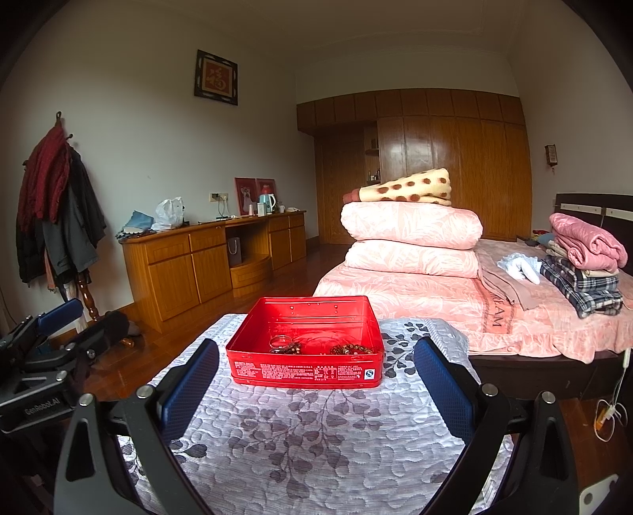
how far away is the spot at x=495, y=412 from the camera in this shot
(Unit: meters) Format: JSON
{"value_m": 0.049}
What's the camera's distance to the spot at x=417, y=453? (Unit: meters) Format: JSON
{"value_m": 0.216}
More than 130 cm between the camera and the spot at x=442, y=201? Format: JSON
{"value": false}
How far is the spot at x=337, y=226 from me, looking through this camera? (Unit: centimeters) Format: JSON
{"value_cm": 435.0}
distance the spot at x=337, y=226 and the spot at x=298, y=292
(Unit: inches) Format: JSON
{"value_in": 94.3}
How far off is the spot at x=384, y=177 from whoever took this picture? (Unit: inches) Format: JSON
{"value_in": 129.8}
